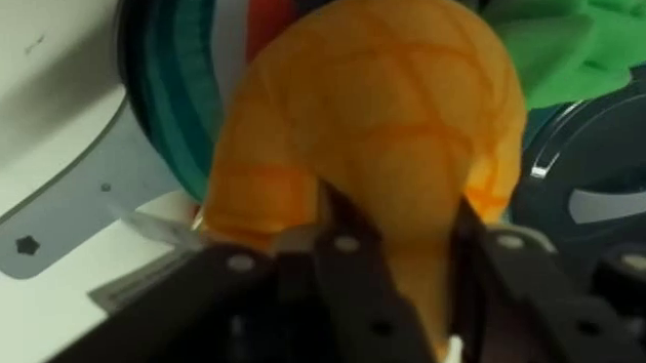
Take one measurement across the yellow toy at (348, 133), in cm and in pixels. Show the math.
Physical size ≈ 6.3 cm
Edges: (240, 86), (506, 202)
Size in the image = √((506 − 240)² + (202 − 86)²) = 290 px
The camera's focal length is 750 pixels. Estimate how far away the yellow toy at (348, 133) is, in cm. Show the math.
Depth = focal length × physical size ÷ size in the image = 750 × 6.3 ÷ 290 = 16.3 cm
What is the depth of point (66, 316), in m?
0.36
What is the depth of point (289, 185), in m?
0.16
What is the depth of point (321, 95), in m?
0.16
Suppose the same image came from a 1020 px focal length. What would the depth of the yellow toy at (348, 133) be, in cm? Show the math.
Depth = focal length × physical size ÷ size in the image = 1020 × 6.3 ÷ 290 = 22.2 cm
